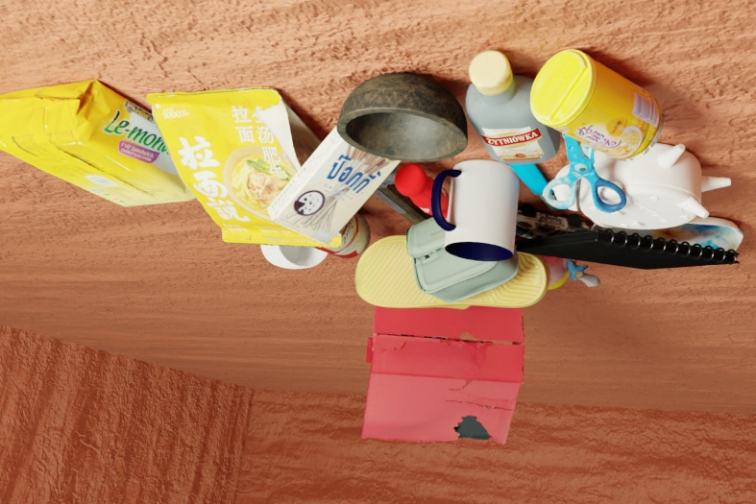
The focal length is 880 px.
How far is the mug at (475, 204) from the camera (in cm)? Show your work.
Endpoints: (475, 159), (475, 260)
True span ≈ 11.4 cm
Span in the image = 260 - 159 = 101 px
Depth = focal length · true span / span in the image = 880 · 11.4 / 101 = 99.3 cm
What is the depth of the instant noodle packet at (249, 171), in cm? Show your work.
Endpoints: (147, 95), (341, 242)
True span ≈ 26.9 cm
Span in the image = √((341 - 147)² + (242 - 95)²) = 243 px
Depth = focal length · true span / span in the image = 880 · 26.9 / 243 = 97.4 cm
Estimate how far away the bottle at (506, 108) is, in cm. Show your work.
Endpoints: (482, 51), (538, 163)
True span ≈ 11.5 cm
Span in the image = √((538 - 482)² + (163 - 51)²) = 125 px
Depth = focal length · true span / span in the image = 880 · 11.5 / 125 = 81.0 cm
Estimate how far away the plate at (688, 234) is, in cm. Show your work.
Endpoints: (615, 229), (726, 263)
True span ≈ 15.2 cm
Span in the image = √((726 - 615)² + (263 - 229)²) = 116 px
Depth = focal length · true span / span in the image = 880 · 15.2 / 116 = 115.3 cm
